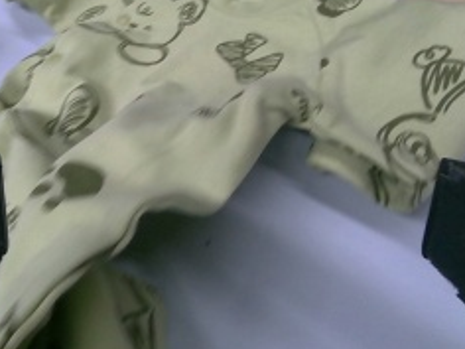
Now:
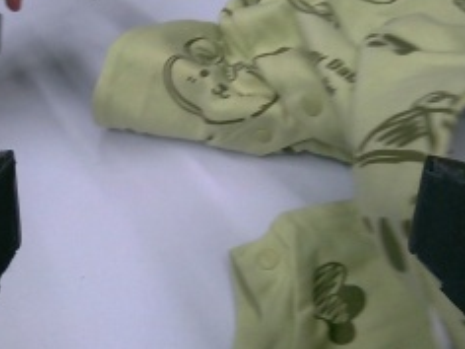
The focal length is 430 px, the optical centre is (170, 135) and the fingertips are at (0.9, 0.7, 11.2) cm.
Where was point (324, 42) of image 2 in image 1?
[69, 144]
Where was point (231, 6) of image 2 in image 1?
out of view
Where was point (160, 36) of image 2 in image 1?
out of view
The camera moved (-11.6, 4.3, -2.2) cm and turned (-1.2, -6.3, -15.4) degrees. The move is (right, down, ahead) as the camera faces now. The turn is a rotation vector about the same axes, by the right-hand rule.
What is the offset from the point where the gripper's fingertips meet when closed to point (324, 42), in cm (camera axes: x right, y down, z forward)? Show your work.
Same point in image 1: (69, 144)
Lens distortion: small
Corrected for the turn = (69, 144) rotated by (1.2, 6.3, 15.4) degrees = (120, 115)
Shift in x = 120 - 324 = -204 px
Pixels from centre = 120 - 170 = -50 px
Depth = (focal length * move right - pixels from centre * move ahead) / shift = (430 * (-11.6) - (-50) * (-2.2)) / (-204) = (-4988 - 110) / (-204) = -5098 / (-204) = 25.0 cm
Right of the camera = (x - centre x) * depth / focal length = (324 - 170) * 25.0 / 430 = 9.0 cm
Down from the camera = (y - centre y) * depth / focal length = (42 - 135) * 25.0 / 430 = -5.4 cm
Offset = (right, down, depth) - fingertips = (9.0, -5.4, 25.0) - (0.9, 0.7, 11.2) = (8.1, -6.1, 13.8) cm
Between the fingers? no
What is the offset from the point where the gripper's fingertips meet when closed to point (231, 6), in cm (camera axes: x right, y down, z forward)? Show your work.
Same point in image 1: out of view, so can't triangulate
Estimated depth ≈ 30.5 cm
Right of the camera = (x - centre x) * depth / focal length = (231 - 170) * 30.5 / 430 = 4.3 cm
Down from the camera = (y - centre y) * depth / focal length = (6 - 135) * 30.5 / 430 = -9.2 cm
Offset = (right, down, depth) - fingertips = (4.3, -9.2, 30.5) - (0.9, 0.7, 11.2) = (3.4, -9.9, 19.3) cm
Between the fingers? no
